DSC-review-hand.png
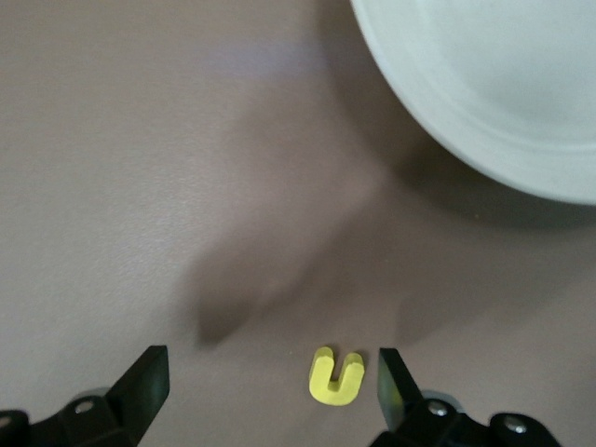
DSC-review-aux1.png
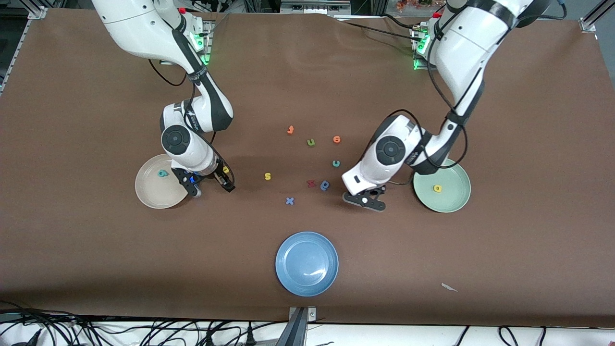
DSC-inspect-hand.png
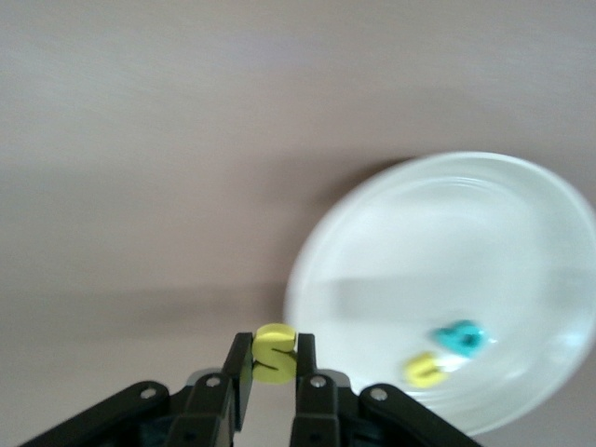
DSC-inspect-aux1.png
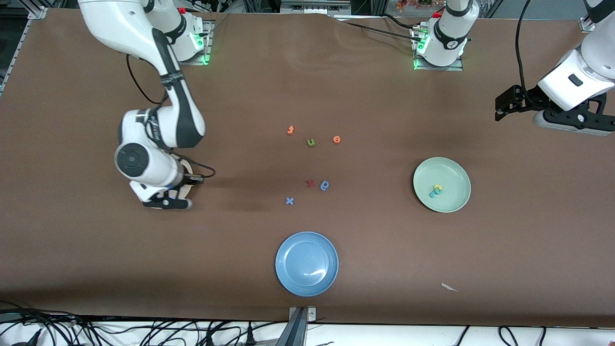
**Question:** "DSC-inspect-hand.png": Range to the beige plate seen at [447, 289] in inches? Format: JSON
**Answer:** {"result_in": 9.4}

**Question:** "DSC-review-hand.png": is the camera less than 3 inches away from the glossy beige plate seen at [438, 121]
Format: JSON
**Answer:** {"result": false}

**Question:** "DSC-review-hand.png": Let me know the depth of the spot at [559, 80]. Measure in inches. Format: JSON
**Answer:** {"result_in": 5.5}

